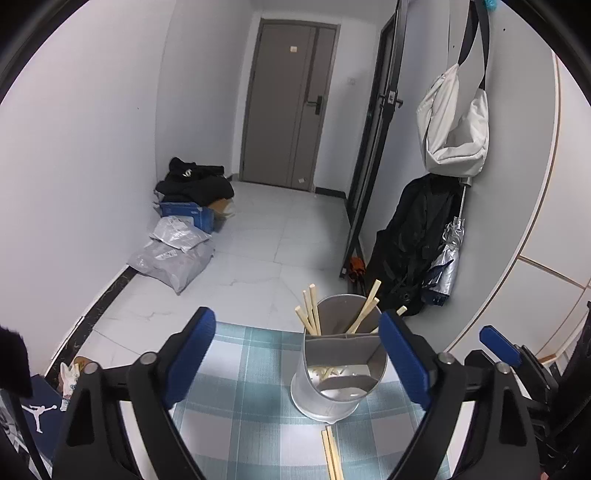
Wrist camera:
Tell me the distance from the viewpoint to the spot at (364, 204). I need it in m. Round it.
1.04

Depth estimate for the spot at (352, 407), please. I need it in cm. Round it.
26

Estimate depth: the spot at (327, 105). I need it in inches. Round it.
80

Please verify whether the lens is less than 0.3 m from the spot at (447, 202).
nope

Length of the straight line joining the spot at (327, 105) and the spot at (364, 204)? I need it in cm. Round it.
164

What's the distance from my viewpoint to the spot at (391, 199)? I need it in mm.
1029

